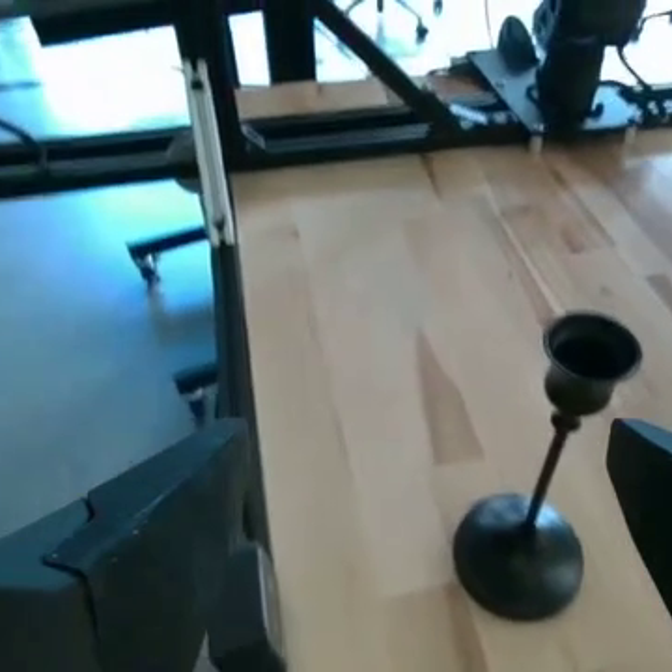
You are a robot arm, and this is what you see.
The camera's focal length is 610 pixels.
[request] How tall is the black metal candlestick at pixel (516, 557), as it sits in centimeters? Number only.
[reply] 17.0
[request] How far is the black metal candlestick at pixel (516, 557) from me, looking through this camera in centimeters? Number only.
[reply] 30.5
